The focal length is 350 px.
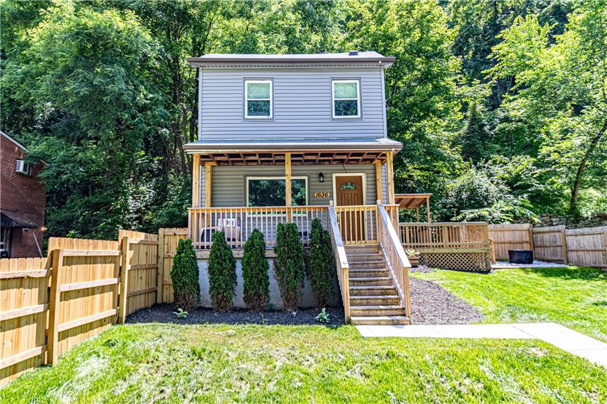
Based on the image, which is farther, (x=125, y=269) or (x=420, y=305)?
(x=420, y=305)

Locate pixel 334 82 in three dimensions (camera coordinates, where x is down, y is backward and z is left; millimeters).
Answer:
(-4054, -12039, -1039)

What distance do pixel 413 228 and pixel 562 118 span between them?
12.7 m

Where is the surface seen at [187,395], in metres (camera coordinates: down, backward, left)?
(2.14, -3.92, 1.28)

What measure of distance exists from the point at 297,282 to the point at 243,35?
51.9 feet

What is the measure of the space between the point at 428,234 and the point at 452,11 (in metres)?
22.6

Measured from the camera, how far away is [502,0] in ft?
91.9

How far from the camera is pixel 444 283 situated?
9297 mm

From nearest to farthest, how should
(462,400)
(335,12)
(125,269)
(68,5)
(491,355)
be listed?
(462,400) → (491,355) → (125,269) → (68,5) → (335,12)

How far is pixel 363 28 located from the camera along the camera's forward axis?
750 inches

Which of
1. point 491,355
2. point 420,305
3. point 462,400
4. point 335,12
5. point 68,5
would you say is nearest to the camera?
point 462,400

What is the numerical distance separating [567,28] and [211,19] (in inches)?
825

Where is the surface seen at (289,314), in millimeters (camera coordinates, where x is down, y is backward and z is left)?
(2277, -7191, 283)

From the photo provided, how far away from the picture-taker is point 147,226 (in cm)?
1655

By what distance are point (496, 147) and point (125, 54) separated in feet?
68.7

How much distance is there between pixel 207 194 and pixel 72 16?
9.85m

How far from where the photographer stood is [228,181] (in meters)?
11.7

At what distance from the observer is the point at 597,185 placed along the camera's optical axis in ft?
61.4

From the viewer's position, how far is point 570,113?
19.3m

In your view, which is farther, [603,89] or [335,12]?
[335,12]

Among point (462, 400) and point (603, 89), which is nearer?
point (462, 400)

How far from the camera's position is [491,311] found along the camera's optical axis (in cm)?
741

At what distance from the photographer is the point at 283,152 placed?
9.95 meters
